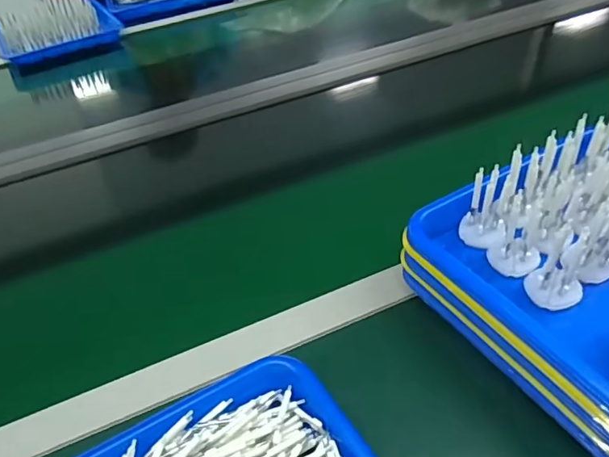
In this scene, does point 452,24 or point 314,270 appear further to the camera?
point 452,24

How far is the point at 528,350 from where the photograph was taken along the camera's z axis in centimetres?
32.9

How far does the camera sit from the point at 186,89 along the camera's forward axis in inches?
61.79

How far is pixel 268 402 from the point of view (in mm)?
356

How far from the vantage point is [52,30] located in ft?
3.35

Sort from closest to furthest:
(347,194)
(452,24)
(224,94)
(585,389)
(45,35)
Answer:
1. (585,389)
2. (347,194)
3. (45,35)
4. (452,24)
5. (224,94)

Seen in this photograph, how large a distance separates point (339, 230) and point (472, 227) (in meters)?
0.49

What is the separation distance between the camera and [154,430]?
0.33 m

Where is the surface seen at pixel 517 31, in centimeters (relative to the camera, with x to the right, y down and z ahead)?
(60.1, -55.4, 147.6)

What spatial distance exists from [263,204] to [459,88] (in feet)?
3.65

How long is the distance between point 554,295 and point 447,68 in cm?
149.3

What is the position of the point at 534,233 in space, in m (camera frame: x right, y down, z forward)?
(0.180, 0.006, 0.395)

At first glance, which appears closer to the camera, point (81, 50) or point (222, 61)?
point (81, 50)

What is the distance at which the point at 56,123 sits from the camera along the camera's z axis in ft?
5.64

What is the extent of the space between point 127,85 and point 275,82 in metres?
0.57

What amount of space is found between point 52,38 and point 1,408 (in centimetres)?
72.8

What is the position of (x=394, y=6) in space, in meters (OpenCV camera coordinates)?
(0.261, -0.650, 1.523)

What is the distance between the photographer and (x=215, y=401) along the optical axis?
352 millimetres

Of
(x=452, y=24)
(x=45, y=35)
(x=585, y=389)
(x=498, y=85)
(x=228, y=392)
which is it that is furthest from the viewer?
(x=498, y=85)

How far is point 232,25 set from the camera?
1.21 metres

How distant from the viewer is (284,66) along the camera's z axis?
5.898 feet

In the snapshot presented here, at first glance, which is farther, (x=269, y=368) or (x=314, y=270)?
(x=314, y=270)

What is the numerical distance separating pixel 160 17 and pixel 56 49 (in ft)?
0.85
